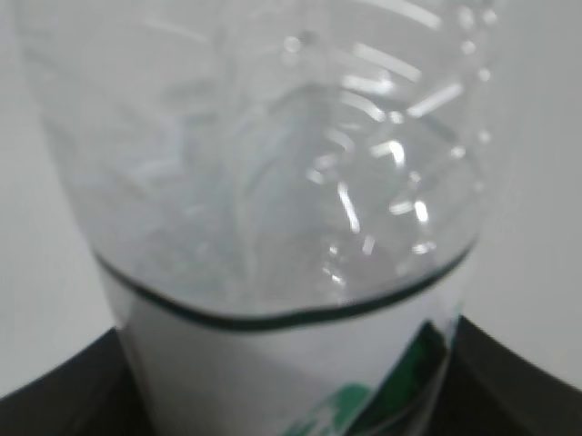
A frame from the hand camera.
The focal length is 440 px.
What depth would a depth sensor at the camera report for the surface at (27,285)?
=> 0.198 m
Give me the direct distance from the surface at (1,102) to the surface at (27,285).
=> 0.128 m
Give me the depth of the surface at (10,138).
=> 0.249 m
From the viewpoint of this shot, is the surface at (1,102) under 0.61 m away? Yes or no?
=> yes
